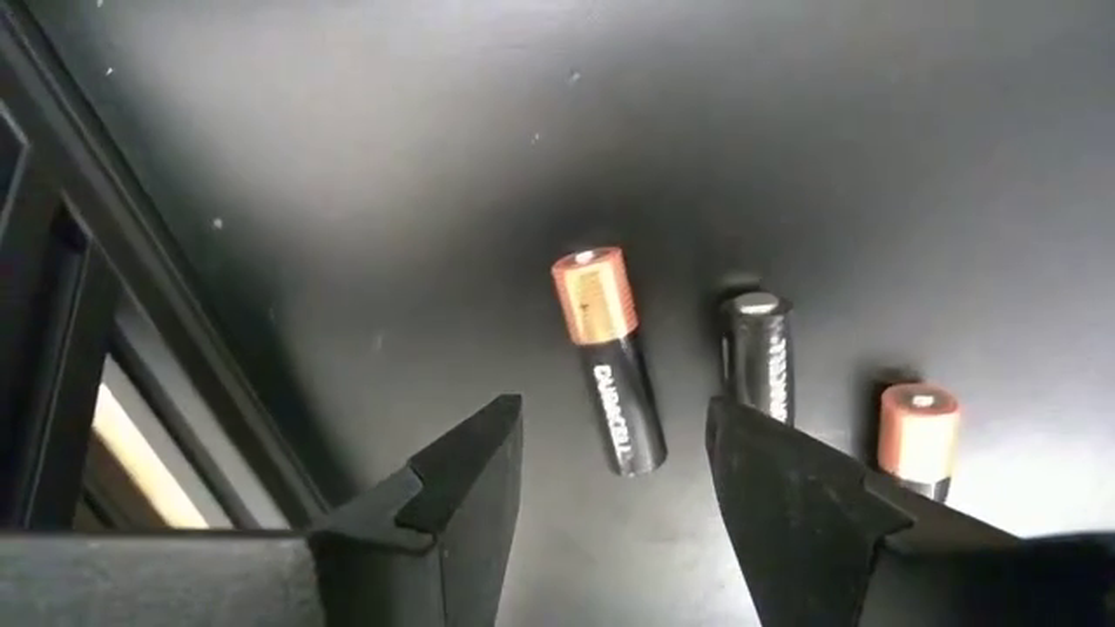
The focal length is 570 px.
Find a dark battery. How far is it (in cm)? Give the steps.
Position in the image: (589, 272)
Edges: (583, 369), (641, 355)
Apparent size = √((641 - 583)² + (369 - 355)²) = 60 px
Actual size ≈ 1.3 cm
Depth = focal length · actual size / apparent size = 570 · 1.3 / 60 = 12.3 cm
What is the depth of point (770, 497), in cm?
7.7
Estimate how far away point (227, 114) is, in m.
0.116
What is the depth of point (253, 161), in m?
0.120
